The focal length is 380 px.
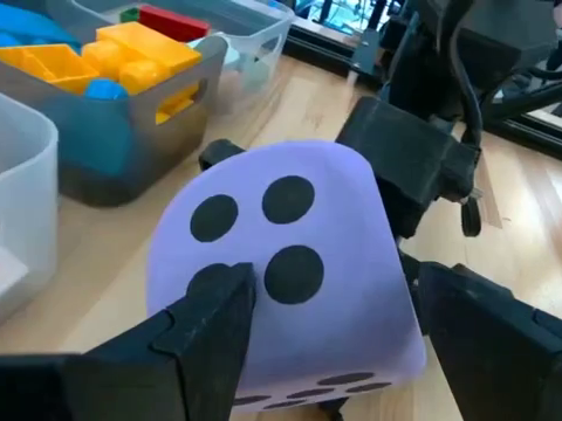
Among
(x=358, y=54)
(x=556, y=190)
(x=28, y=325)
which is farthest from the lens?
(x=358, y=54)

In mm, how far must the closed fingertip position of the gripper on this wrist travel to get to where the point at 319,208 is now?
22

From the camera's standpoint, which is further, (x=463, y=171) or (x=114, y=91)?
(x=114, y=91)

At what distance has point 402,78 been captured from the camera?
0.189 metres

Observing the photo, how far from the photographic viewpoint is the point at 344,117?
413 mm

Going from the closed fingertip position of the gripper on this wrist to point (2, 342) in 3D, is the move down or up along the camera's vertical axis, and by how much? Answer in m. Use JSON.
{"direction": "down", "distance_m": 0.038}

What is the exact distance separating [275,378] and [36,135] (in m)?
0.156

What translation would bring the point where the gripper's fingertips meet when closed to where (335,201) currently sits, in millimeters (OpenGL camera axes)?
(-2, 23, -3)

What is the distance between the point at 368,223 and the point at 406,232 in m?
0.067

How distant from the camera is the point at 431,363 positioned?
21.2 centimetres

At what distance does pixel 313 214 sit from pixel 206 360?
5.5 centimetres

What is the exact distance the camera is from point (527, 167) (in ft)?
1.431

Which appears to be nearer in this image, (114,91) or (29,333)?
(29,333)

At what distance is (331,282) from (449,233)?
237 millimetres

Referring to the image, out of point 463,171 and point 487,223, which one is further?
point 487,223

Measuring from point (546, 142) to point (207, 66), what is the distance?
0.453 m

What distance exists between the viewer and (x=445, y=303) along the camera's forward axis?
0.087m

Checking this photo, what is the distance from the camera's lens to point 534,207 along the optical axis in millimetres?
370

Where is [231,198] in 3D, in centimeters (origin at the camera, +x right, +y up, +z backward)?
(-1.6, 0.4, -12.2)

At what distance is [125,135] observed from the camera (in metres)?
0.217

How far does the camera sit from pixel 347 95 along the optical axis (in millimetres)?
456

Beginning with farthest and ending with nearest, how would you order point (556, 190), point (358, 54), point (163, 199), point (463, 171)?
point (358, 54), point (556, 190), point (163, 199), point (463, 171)

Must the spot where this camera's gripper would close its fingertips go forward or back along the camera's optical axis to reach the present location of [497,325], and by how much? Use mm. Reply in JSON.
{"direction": "back", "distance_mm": 40}

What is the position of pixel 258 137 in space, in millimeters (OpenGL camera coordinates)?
(-20, 65, -342)

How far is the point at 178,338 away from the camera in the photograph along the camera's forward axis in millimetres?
64

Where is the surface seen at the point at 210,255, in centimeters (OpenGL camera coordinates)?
(-2.1, -1.4, -11.7)

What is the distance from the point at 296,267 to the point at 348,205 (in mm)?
23
